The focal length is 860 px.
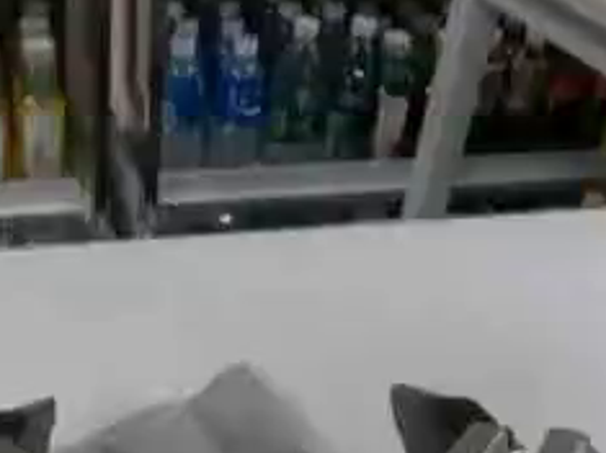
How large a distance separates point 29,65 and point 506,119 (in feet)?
2.285

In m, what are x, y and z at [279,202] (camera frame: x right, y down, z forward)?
(-0.035, -0.033, 1.159)

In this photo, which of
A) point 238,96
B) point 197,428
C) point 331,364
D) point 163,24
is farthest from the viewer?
point 238,96

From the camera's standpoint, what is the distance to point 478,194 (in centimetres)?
128.1

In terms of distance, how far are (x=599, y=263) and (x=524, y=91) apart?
0.975 m

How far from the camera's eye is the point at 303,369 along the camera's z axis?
269 mm

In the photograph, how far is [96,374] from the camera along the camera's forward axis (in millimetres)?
252

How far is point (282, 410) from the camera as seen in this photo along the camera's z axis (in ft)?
0.822

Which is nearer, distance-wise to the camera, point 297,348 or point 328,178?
point 297,348

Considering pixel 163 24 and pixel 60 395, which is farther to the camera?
pixel 163 24

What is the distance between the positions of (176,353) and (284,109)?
0.921m

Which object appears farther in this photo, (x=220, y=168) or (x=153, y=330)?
(x=220, y=168)

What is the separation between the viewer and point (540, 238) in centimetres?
35.9

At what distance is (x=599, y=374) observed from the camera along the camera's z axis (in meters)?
0.292

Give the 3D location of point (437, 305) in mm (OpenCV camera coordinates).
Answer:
(46, 28, 310)

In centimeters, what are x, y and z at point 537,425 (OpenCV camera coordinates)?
(7.0, 6.0, 26.6)

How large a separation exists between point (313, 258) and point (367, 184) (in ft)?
2.905

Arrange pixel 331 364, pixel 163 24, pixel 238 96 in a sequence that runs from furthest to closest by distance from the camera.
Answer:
pixel 238 96 → pixel 163 24 → pixel 331 364

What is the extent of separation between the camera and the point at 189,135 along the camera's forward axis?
44.25 inches

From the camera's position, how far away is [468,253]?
34.2cm

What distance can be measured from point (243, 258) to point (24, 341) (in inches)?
3.49

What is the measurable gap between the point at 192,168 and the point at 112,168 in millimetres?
140

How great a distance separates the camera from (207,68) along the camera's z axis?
44.11 inches
